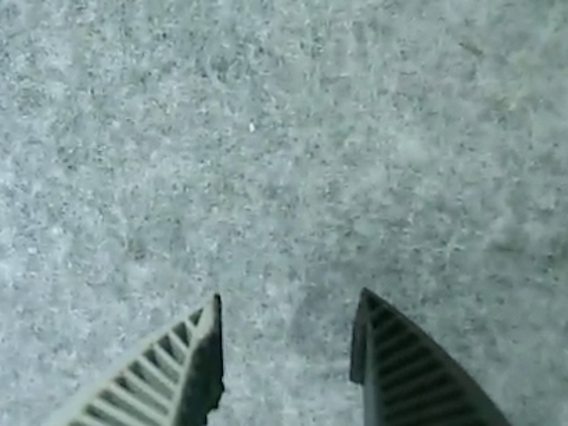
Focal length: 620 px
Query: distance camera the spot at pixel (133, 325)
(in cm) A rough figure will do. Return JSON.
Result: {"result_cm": 16}
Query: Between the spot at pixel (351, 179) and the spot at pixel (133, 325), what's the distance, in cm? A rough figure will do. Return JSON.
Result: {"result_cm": 7}
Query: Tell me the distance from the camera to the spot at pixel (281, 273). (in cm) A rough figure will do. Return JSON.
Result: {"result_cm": 16}
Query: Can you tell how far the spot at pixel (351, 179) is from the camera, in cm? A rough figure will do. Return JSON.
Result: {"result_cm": 16}
